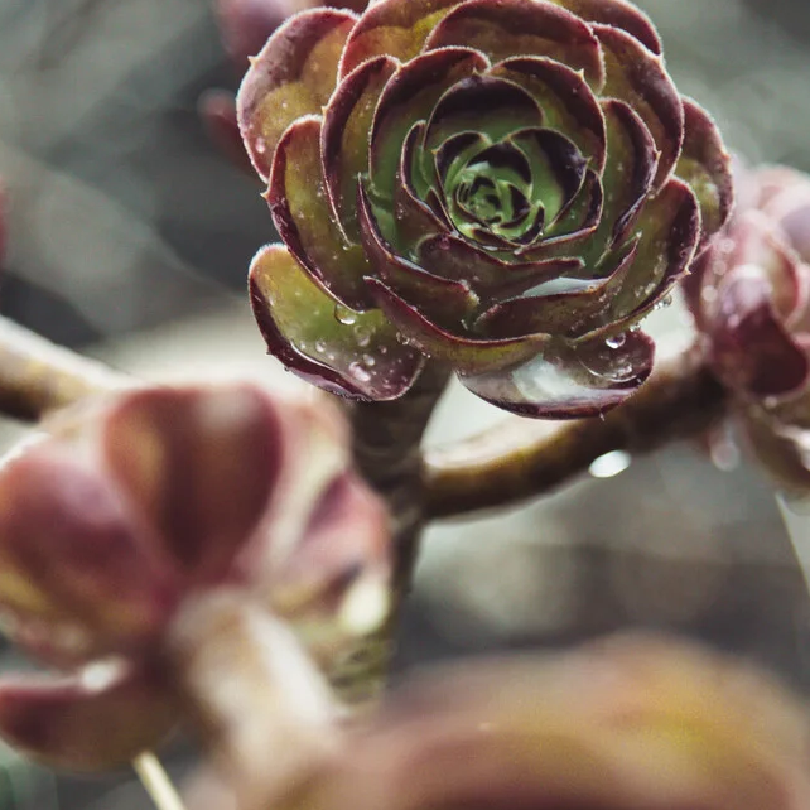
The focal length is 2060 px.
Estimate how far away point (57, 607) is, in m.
0.326
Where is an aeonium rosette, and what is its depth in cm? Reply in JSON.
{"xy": [477, 187], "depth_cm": 31.3}
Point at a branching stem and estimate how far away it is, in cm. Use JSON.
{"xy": [570, 443], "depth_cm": 36.1}
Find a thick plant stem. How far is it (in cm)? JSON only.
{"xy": [405, 504], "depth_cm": 35.8}
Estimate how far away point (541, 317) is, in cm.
30.5
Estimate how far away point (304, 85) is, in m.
0.312
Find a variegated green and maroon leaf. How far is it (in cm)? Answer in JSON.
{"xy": [569, 379], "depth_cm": 30.8}
